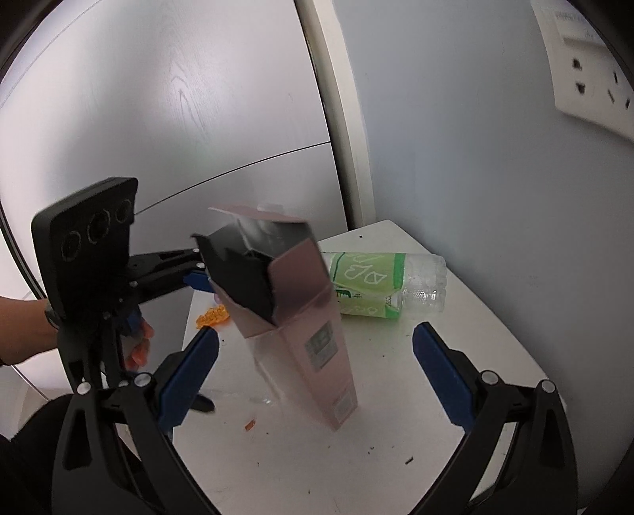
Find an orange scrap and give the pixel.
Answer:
(212, 317)

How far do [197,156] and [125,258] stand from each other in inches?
12.76

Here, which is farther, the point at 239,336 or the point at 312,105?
the point at 312,105

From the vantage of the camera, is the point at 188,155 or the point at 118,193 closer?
the point at 118,193

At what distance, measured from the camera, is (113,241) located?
13.1cm

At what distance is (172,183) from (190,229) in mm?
104

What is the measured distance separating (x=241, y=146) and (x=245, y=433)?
0.447 meters

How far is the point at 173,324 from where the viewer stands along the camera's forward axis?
56.5 cm

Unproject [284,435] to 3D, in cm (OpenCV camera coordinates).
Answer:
(-2.5, 13.8, 15.6)

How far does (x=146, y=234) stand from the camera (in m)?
0.423

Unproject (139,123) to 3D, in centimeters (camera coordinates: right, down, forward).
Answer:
(-34.7, -27.2, 32.4)

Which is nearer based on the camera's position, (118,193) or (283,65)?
(118,193)

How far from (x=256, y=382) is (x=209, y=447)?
8.5 centimetres

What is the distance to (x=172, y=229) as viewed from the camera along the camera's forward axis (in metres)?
0.438

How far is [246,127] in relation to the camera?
1.296 ft

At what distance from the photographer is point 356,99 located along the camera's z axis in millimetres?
364

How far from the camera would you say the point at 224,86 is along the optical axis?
345mm

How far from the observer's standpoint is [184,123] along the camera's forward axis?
1.172 feet
